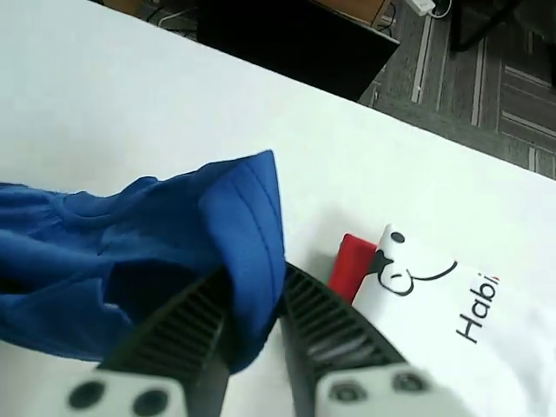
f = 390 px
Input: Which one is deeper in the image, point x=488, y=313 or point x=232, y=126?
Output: point x=232, y=126
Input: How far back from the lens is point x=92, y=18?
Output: 42.1 centimetres
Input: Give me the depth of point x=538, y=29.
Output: 180.6 centimetres
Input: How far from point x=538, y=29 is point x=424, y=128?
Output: 90.4 centimetres
